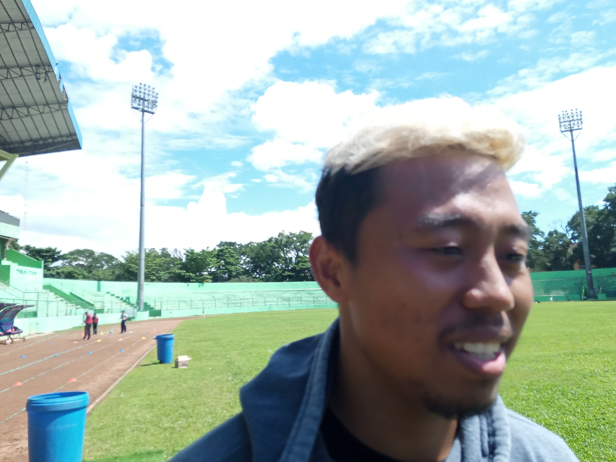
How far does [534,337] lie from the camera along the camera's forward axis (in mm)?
16281

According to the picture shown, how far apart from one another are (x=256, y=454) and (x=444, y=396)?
0.49m

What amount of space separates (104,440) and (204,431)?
146cm

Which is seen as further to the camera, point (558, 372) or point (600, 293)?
point (600, 293)

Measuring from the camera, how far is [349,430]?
4.23 feet

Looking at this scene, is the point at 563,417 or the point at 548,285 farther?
the point at 548,285

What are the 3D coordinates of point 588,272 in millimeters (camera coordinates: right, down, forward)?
(30723, 4501, 49438)

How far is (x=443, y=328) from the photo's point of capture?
1027mm

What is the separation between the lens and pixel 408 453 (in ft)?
4.16

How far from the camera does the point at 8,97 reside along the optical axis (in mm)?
30281

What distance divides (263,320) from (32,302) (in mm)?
15702

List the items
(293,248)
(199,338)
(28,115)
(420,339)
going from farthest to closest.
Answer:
(293,248)
(28,115)
(199,338)
(420,339)

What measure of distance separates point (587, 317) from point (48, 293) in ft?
119

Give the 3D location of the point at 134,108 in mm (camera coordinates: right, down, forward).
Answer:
(-18356, -12966, 47688)

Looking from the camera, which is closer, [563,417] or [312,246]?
[312,246]

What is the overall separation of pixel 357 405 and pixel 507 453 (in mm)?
449

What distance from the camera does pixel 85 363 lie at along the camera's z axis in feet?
49.1

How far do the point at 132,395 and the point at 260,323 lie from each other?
21.2m

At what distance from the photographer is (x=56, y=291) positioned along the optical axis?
39375 mm

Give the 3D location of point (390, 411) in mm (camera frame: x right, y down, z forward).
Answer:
(229, 500, 1251)

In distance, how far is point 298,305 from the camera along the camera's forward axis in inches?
2527

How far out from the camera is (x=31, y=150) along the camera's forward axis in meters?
36.9

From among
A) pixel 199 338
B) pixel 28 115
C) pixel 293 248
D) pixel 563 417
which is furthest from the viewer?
pixel 293 248
